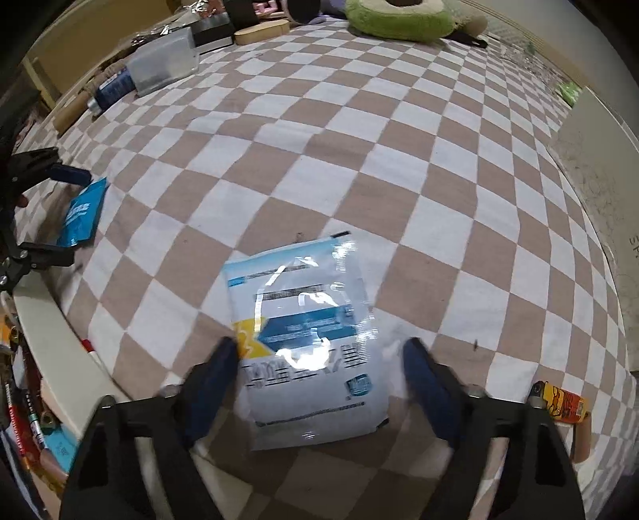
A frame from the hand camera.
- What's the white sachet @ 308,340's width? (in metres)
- Approximately 0.065 metres.
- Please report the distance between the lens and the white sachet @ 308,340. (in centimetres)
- The white sachet @ 308,340 sits about 10.6 centimetres away.
